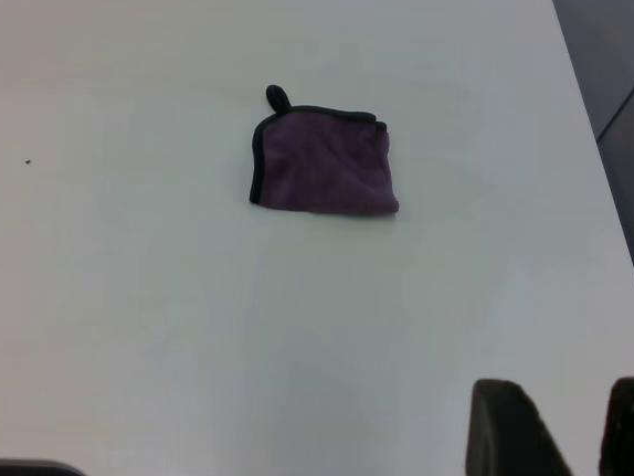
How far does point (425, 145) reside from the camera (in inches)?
25.09

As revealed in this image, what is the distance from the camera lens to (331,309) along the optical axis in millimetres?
529

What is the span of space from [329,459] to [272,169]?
0.246m

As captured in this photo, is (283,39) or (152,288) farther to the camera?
(283,39)

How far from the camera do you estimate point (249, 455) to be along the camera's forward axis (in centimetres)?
46.0

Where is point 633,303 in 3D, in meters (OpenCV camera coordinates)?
(0.264, 0.055, 0.575)

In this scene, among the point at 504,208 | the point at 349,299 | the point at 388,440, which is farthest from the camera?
the point at 504,208

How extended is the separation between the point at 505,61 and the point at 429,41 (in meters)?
0.082

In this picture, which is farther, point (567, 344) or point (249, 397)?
point (567, 344)

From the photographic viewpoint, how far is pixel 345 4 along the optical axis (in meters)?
0.728

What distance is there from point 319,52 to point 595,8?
39.3 centimetres

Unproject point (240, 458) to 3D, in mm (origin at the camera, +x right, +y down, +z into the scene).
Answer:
(-52, 151, 457)

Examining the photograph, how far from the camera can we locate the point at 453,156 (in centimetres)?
63.5

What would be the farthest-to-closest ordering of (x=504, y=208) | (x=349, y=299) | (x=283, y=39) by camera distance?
(x=283, y=39), (x=504, y=208), (x=349, y=299)

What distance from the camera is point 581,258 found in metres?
0.591

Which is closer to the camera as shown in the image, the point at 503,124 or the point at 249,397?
the point at 249,397

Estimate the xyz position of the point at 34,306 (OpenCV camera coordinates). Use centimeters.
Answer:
(-20.9, 5.1, 49.5)

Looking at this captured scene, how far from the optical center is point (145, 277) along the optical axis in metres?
0.520

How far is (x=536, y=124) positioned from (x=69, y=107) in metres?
0.443

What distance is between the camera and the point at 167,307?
510mm

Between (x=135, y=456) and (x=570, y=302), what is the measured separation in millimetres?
363

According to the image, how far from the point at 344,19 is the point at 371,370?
392mm

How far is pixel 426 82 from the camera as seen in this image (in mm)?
683
